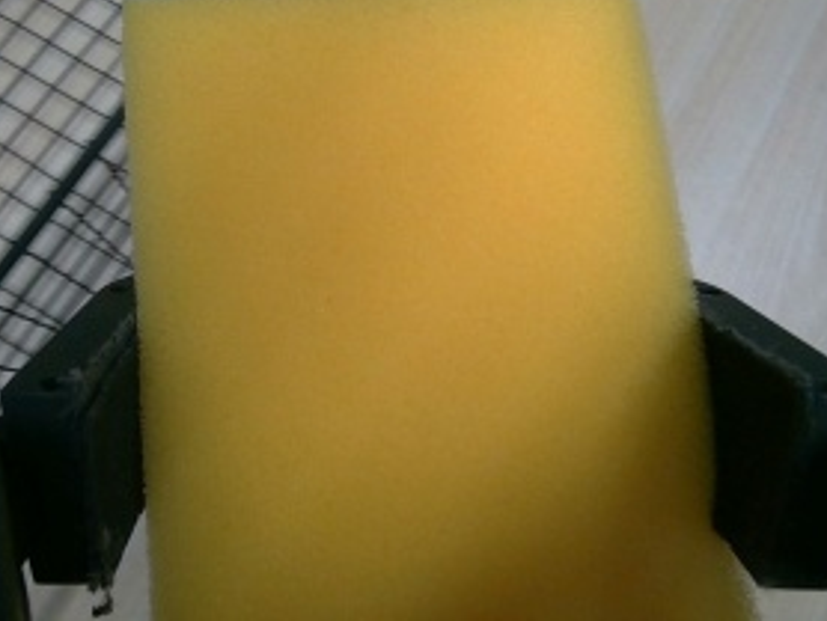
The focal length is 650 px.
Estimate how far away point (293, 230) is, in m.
0.078
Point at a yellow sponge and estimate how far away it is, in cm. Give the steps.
Position in the image: (403, 277)
Edges: (140, 322), (692, 289)
Apparent size = √((692 − 140)² + (322 − 289)²) = 553 px
Physical size ≈ 6.9 cm
Depth = focal length × physical size ÷ apparent size = 650 × 6.9 ÷ 553 = 8.1 cm
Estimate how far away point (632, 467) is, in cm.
7.6
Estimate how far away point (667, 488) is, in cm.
7.6
